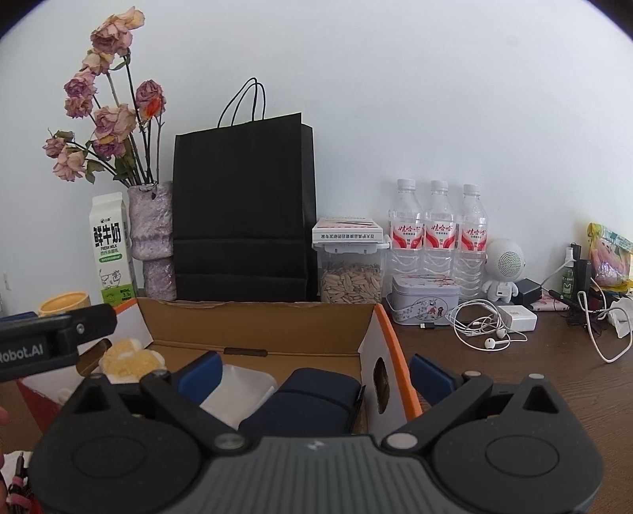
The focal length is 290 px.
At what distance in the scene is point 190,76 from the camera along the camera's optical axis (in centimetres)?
50.0

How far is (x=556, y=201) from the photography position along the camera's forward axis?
45.4cm

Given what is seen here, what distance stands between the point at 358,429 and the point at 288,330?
15.3 cm

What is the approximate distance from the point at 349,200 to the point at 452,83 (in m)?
0.331

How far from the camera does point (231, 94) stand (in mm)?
504

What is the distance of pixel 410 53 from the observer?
1.405 ft

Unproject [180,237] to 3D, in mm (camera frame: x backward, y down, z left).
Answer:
(-495, -89, 250)

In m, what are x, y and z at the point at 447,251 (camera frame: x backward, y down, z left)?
(-0.482, -0.061, -0.230)

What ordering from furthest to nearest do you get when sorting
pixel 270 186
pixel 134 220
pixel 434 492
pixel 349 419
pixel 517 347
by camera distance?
1. pixel 134 220
2. pixel 270 186
3. pixel 517 347
4. pixel 349 419
5. pixel 434 492

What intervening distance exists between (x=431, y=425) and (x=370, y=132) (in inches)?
21.34

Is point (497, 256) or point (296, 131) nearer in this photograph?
point (296, 131)

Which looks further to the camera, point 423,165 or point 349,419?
point 423,165

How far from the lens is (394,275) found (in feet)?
1.601

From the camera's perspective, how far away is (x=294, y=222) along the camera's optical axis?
1.468 ft

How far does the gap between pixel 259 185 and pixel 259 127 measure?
0.327 feet

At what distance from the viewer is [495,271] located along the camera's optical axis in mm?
471

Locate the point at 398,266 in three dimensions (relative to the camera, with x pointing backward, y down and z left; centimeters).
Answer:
(-49.9, -3.4, -14.2)

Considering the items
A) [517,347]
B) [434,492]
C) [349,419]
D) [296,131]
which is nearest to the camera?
[434,492]

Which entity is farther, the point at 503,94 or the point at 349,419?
the point at 503,94

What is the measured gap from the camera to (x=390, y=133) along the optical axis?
487 millimetres

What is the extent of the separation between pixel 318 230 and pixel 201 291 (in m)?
0.260

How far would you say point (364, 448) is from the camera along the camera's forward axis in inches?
2.07

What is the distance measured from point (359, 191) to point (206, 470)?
0.537 meters
